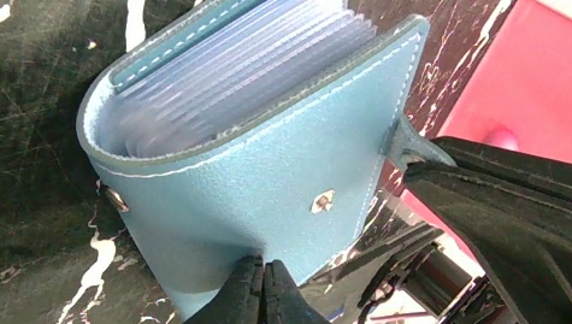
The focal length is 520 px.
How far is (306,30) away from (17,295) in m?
0.093

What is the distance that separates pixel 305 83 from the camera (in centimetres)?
10.4

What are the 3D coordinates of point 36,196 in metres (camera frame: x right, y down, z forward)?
(-0.053, 0.007, 0.108)

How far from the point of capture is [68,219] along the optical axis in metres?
0.120

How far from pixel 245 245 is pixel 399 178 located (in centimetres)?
21.1

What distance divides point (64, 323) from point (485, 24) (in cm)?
22.6

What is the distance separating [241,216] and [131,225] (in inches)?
1.01

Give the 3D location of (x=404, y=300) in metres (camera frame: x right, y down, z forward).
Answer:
(0.137, 0.162, 0.601)

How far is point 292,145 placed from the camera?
10.9cm

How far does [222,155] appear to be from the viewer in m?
0.094

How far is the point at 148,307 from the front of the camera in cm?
18.0

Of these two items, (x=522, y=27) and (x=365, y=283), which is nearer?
(x=522, y=27)

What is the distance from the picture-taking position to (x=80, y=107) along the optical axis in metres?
0.097

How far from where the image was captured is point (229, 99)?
10.4 cm

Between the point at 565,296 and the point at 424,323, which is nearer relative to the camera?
the point at 565,296

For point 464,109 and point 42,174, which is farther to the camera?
point 464,109

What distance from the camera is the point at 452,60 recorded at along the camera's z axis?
25.5 centimetres

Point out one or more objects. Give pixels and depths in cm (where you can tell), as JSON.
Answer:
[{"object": "snap button", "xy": [323, 200], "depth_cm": 14.4}, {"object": "clear pockets", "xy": [237, 65]}, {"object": "card holder", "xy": [249, 192], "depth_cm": 11.0}]
